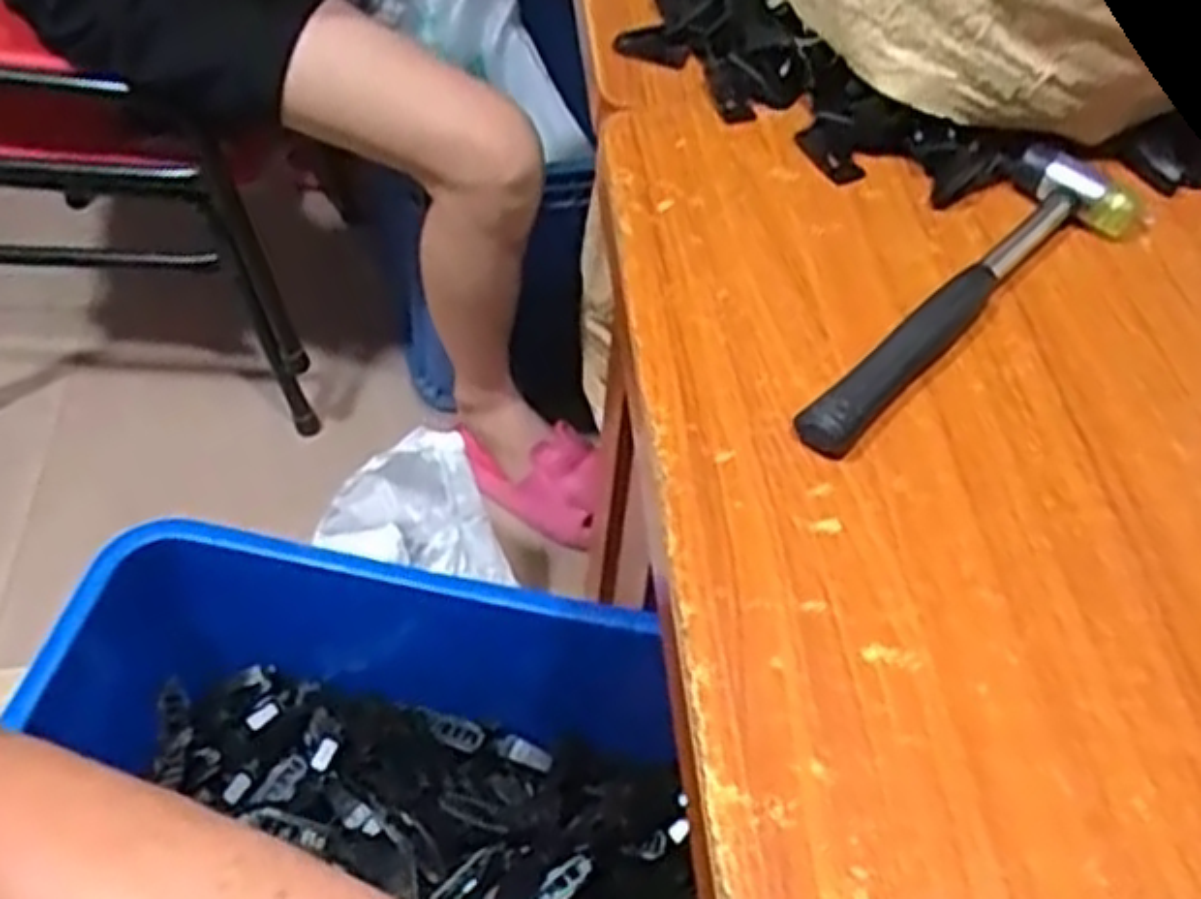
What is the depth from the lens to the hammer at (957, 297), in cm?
51.9
